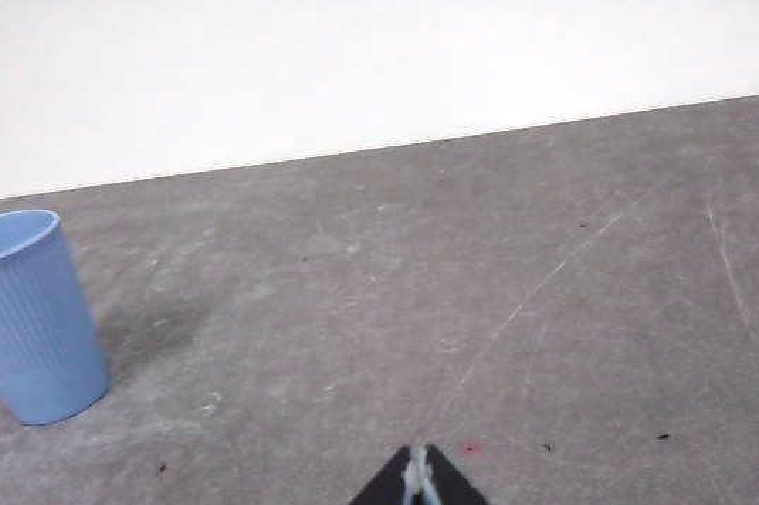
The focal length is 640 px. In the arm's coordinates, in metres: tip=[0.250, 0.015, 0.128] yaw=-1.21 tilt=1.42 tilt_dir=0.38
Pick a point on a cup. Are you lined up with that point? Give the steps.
Cup: at (24, 329)
Where the gripper would land if lowered straight down: below the picture
Error right in the picture ≈ -0.214 m
Error up in the picture ≈ 0.195 m
Picture right, in the arm's axes = (cos(yaw), sin(yaw)) = (cos(-1.21), sin(-1.21)) = (0.353, -0.936)
Picture up, in the arm's axes = (-sin(yaw), cos(yaw)) = (0.936, 0.353)
Move = error right * picture right + error up * picture up = -0.214 * (0.353, -0.936) + 0.195 * (0.936, 0.353) = (0.107, 0.269) m
New position = tip + move = (0.250, 0.015) + (0.107, 0.269) = (0.357, 0.284) m
Length of the move = sqrt(0.107^2 + 0.269^2) = 0.289 m
Lined up (within 0.02 m)? 0.289 >= 0.02, so no
